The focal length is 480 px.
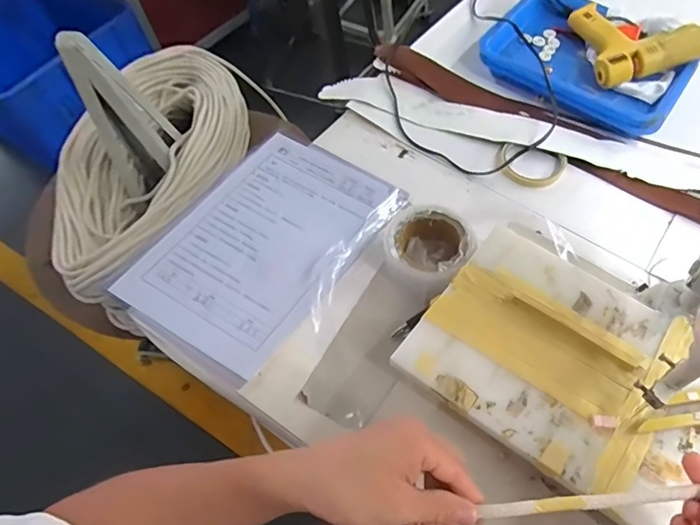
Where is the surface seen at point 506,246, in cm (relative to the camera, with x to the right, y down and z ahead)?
(16.7, -1.6, 48.8)

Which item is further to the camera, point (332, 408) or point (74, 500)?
point (332, 408)

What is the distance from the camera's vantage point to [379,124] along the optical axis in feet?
2.198

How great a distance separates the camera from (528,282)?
0.463 meters

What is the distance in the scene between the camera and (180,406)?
1283 millimetres

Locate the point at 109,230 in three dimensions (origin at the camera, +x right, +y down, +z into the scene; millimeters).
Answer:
(-410, -49, 926)

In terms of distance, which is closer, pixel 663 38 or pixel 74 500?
pixel 74 500

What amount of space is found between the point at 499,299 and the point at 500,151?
0.260m

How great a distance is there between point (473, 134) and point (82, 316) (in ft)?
2.704

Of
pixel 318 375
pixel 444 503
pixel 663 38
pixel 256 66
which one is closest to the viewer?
pixel 444 503

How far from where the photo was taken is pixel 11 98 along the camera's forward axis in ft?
4.460

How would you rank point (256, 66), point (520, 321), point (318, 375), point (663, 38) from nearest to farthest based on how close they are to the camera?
point (520, 321) → point (318, 375) → point (663, 38) → point (256, 66)

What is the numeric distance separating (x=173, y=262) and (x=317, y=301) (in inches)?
6.93

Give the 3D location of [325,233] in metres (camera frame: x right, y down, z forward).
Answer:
(-0.025, -0.032, 0.588)

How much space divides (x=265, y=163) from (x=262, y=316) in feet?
0.716

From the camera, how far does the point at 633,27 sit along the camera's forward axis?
2.192ft

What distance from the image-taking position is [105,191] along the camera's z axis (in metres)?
0.952

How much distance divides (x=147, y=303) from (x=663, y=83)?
0.721 meters

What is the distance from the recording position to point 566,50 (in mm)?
705

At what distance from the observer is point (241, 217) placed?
612 millimetres

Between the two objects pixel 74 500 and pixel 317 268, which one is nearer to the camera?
pixel 74 500

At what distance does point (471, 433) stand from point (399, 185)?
32.5 centimetres

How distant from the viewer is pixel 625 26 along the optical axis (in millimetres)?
673
